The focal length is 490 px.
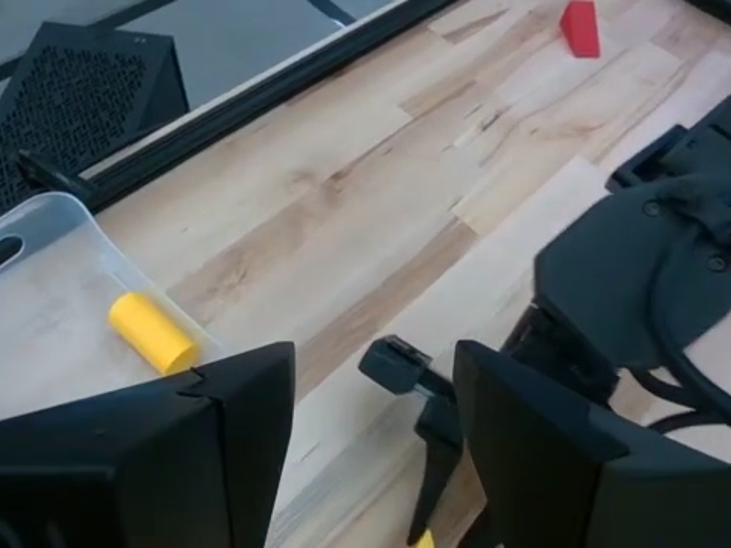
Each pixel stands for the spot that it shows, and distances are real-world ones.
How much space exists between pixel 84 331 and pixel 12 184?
0.51 m

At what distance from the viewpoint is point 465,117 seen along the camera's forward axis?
1.640 ft

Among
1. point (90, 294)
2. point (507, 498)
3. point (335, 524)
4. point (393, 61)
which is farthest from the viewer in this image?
point (393, 61)

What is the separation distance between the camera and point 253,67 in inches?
67.54

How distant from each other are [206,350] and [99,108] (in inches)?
25.30

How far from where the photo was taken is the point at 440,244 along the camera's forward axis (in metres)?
0.42

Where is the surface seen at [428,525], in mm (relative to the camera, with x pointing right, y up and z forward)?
(37, -150, 295)

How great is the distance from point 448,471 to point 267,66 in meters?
1.72

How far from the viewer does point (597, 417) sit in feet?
0.23

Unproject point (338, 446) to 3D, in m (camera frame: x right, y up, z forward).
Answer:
(-0.019, -0.118, 0.334)

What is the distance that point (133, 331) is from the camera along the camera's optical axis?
32.1 cm

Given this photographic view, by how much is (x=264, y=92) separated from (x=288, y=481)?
0.34 m

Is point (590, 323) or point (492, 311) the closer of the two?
point (590, 323)

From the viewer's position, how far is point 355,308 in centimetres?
38.4

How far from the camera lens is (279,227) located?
16.12 inches

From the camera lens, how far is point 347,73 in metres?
0.51

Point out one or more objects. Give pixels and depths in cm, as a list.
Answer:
- yellow cylinder (153, 334): 31.9 cm

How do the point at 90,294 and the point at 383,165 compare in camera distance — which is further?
the point at 383,165
